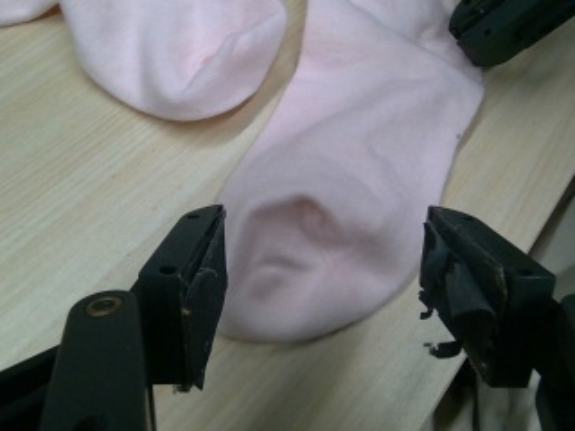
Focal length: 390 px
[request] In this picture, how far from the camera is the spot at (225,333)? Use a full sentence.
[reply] The camera is separated from the spot at (225,333) by 4.9 inches.
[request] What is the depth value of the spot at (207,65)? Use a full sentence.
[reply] The distance between the lens and the spot at (207,65) is 5.7 inches.
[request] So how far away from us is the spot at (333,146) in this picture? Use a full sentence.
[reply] The spot at (333,146) is at a depth of 5.7 inches.
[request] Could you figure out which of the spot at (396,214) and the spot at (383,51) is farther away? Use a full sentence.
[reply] Comparing the spot at (396,214) with the spot at (383,51), the object at greater depth is the spot at (383,51).
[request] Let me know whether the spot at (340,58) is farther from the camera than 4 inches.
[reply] yes
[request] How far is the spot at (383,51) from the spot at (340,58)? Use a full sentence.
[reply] distance from the spot at (383,51) to the spot at (340,58) is roughly 0.7 inches
